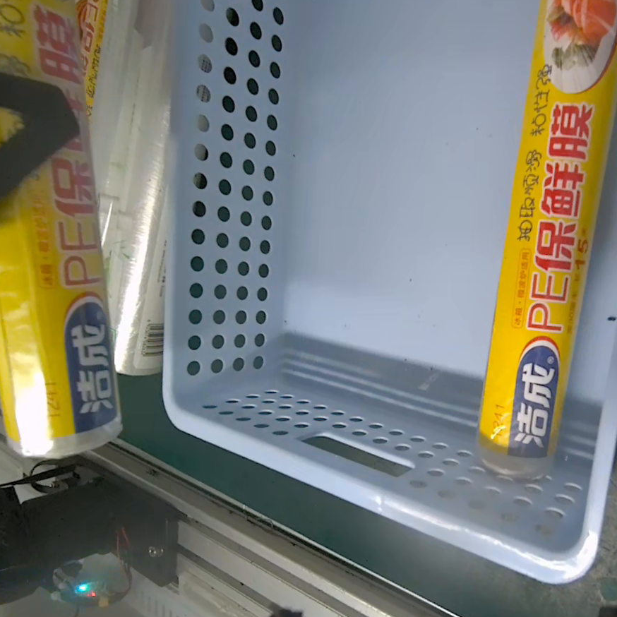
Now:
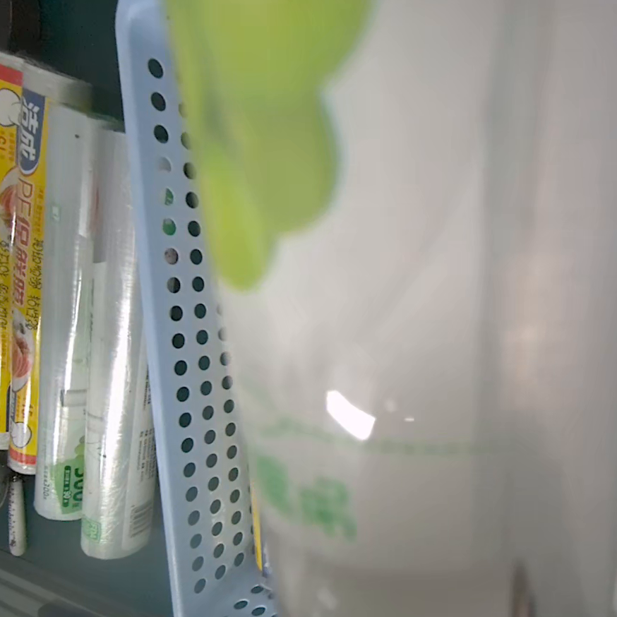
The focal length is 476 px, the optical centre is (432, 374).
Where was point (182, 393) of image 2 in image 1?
[202, 148]
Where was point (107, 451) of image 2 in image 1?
[131, 252]
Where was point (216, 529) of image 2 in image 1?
[219, 317]
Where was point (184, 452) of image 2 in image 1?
[196, 214]
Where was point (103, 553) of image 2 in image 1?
[117, 365]
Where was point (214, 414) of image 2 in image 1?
[233, 189]
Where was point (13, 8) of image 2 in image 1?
out of view
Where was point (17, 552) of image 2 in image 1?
hidden
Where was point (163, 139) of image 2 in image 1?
out of view
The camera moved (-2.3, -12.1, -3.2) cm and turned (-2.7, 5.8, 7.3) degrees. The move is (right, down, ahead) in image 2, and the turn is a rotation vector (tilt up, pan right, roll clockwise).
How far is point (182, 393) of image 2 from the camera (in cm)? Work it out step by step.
Match in image 1: (202, 148)
Lens distortion: small, but non-square pixels can throw off triangulation
Depth ≈ 27.6 cm
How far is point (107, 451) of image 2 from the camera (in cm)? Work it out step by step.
Match in image 1: (131, 252)
Lens distortion: small, but non-square pixels can throw off triangulation
Depth ≈ 35.8 cm
